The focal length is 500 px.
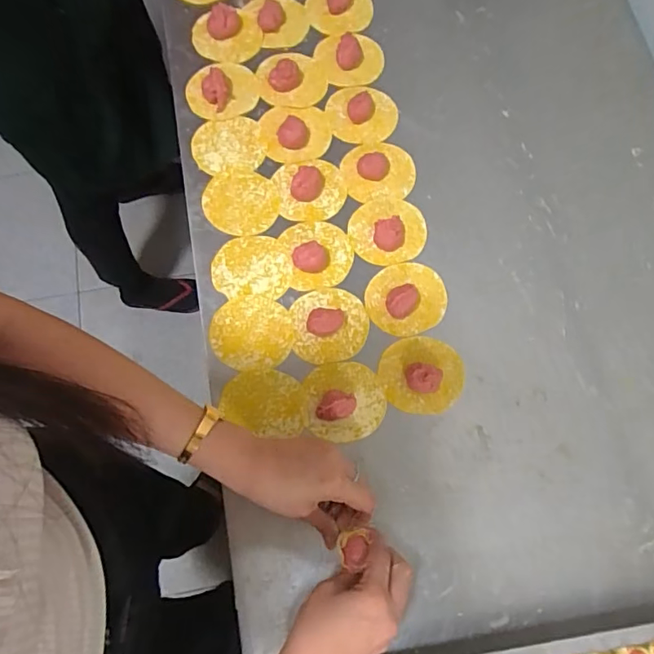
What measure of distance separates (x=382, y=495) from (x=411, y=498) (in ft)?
0.09

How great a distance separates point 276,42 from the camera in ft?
2.06

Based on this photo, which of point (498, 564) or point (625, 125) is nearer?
point (498, 564)

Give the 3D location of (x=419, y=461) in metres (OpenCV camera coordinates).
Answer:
(0.091, 0.133, 0.494)

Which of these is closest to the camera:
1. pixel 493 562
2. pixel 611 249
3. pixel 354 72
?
pixel 493 562

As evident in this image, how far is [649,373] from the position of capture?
0.52 meters

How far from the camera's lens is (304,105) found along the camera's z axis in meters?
0.60

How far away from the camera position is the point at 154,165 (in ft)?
3.38

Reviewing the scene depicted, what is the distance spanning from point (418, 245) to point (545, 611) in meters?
0.38

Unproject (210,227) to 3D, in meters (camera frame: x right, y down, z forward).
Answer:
(-0.131, -0.112, 0.565)

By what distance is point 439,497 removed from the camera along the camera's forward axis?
48.6 centimetres

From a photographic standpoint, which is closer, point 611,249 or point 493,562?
point 493,562

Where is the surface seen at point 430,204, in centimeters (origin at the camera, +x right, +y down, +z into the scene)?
(12.0, -14.2, 57.8)

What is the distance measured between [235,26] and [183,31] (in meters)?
0.07

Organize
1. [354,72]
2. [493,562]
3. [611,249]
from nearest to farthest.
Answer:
[493,562] → [611,249] → [354,72]

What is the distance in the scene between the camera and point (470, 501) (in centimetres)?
48.6

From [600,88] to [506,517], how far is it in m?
0.53

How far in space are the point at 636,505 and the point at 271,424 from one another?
364mm

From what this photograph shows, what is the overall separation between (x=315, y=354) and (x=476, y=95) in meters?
0.39

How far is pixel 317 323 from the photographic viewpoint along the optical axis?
20.15 inches

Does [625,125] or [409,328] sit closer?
[409,328]

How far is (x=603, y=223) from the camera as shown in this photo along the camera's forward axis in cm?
57.1

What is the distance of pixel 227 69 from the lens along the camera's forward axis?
24.45 inches
